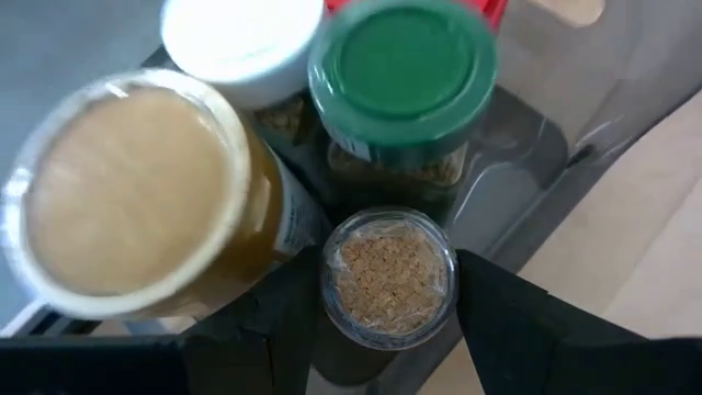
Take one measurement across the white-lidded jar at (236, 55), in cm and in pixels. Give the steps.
Physical size ≈ 3.5 cm
Edge pixels: (169, 55), (306, 55)
Size in pixels = 306 - 169 = 137 px
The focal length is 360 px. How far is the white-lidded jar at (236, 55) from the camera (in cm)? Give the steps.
Distance = focal length · physical size / size in pixels = 360 · 3.5 / 137 = 9.2 cm
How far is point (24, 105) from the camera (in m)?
0.247
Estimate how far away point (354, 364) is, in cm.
17.0
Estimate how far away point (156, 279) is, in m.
0.074
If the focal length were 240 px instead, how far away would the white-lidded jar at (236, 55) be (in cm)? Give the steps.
Distance = focal length · physical size / size in pixels = 240 · 3.5 / 137 = 6.1 cm
